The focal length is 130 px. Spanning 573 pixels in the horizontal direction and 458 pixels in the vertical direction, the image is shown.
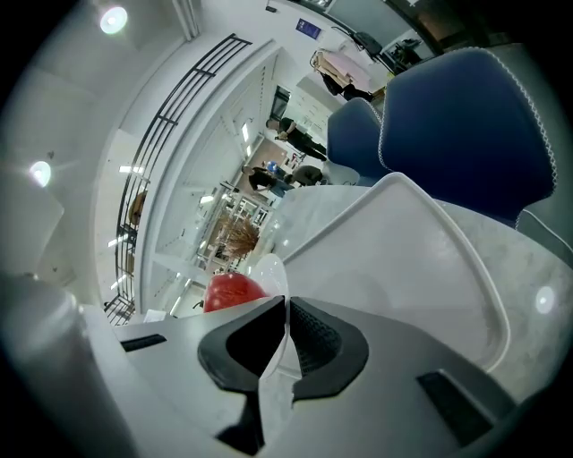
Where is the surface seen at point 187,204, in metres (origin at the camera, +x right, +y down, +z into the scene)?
(-2.881, -0.817, 3.351)

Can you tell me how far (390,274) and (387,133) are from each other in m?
0.39

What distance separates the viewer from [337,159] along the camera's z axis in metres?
0.67

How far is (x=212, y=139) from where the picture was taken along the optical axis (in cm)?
268.8

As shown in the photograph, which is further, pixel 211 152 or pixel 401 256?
pixel 211 152

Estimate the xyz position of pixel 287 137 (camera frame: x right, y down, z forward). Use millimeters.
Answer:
(11, -1896, 2359)

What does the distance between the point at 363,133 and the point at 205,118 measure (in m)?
2.75

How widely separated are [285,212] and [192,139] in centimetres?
252.4

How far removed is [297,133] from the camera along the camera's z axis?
2.32 m

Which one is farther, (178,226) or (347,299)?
(178,226)

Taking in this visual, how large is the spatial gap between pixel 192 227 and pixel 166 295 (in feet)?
12.72

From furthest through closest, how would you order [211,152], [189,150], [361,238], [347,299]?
[211,152]
[189,150]
[361,238]
[347,299]

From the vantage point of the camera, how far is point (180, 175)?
6.681 ft

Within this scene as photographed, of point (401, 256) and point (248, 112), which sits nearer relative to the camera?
point (401, 256)

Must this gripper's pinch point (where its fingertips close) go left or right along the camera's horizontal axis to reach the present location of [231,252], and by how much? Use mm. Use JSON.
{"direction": "left", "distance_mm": 235}

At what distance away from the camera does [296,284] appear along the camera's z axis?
0.30 meters

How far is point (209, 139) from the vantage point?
2543mm

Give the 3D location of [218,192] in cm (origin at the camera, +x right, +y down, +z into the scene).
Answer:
(-128.3, -73.9, 229.1)

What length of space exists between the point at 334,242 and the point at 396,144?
34.1cm

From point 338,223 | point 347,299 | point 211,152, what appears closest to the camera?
point 347,299

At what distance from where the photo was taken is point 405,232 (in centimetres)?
14.2

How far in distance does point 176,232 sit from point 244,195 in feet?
9.45

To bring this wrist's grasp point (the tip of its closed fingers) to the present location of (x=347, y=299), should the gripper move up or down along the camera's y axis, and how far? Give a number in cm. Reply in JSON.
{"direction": "down", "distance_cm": 4.5}

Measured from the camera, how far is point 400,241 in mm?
143

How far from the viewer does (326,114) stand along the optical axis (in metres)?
2.69

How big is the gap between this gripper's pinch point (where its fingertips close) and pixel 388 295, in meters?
0.13

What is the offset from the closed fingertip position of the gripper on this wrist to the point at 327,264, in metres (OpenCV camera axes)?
(0.083, 0.008, 0.141)
